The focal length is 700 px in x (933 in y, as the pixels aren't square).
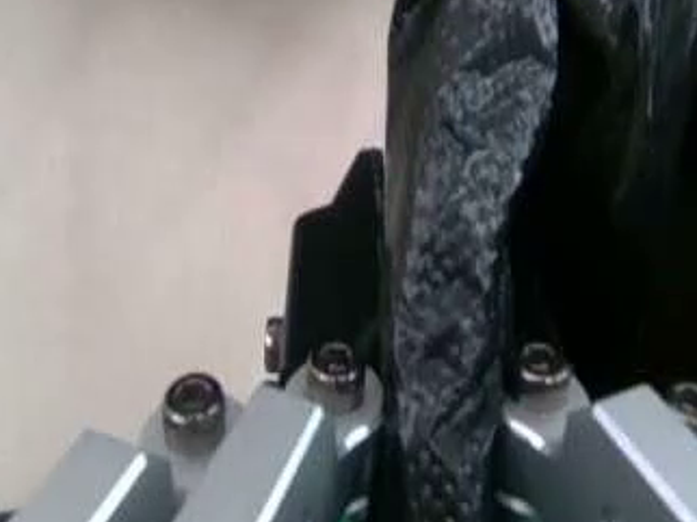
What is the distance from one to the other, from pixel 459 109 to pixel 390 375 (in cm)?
2.7

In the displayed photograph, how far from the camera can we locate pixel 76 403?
1.608 feet

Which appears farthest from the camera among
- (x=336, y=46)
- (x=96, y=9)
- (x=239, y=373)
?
(x=239, y=373)

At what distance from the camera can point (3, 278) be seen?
42.8 cm

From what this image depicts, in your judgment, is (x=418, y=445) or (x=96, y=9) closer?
(x=418, y=445)

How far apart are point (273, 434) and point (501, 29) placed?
0.049 m

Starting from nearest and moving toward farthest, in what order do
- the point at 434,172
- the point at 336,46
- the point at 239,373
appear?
the point at 434,172 < the point at 336,46 < the point at 239,373

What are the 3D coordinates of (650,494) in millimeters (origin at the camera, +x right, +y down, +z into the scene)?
(30, 17, 71)

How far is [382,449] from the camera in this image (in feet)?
0.302

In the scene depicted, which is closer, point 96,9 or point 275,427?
point 275,427

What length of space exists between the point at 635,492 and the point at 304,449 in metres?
0.035

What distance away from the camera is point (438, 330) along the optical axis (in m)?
0.089

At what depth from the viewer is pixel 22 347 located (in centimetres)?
45.4

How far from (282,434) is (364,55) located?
39.5cm

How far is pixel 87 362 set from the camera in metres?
0.479

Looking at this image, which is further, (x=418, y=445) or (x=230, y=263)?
(x=230, y=263)

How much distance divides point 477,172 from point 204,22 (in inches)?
13.64

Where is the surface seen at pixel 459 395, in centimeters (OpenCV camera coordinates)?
(1.4, 1.2, 8.9)

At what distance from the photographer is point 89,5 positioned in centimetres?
37.8

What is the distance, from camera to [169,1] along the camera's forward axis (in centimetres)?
39.4

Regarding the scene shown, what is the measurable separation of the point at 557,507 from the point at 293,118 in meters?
0.387

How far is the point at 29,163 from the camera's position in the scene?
40.3 centimetres

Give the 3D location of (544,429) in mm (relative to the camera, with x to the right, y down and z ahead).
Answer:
(24, 16, 90)
